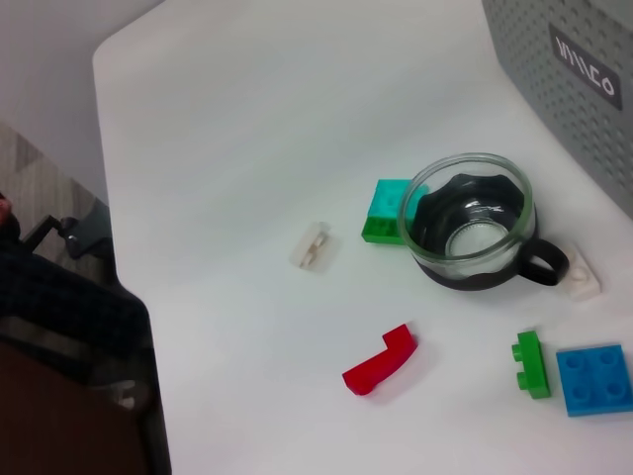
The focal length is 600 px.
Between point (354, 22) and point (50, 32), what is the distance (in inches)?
16.17

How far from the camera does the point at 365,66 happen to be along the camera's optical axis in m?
0.519

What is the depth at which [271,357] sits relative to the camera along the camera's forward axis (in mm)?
400

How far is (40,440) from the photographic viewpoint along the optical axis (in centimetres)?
106.8

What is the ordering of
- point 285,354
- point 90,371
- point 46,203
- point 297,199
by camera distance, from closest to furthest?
point 285,354 < point 297,199 < point 90,371 < point 46,203

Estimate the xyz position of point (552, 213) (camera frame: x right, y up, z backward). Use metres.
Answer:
(0.141, 0.017, -0.369)

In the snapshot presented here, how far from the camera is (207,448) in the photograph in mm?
384

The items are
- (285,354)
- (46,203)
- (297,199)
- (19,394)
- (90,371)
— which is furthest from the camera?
(46,203)

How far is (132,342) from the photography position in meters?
1.539

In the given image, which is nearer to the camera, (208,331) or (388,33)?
(208,331)

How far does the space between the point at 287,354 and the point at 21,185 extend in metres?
2.290

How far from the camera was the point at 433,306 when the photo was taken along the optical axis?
36.9 cm

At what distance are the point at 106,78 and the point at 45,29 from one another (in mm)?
114

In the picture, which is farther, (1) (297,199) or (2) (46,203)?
(2) (46,203)

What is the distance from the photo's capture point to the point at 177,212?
52.4 centimetres

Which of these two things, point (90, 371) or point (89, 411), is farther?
point (90, 371)

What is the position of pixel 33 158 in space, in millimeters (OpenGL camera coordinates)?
(-1164, 329, -2434)

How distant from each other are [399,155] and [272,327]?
6.20 inches

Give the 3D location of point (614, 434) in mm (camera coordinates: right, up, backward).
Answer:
(141, -94, -292)

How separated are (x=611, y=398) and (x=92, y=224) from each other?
1668 mm

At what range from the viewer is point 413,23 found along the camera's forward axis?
1.716 ft

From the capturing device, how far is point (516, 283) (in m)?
0.354

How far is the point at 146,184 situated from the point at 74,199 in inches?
68.15
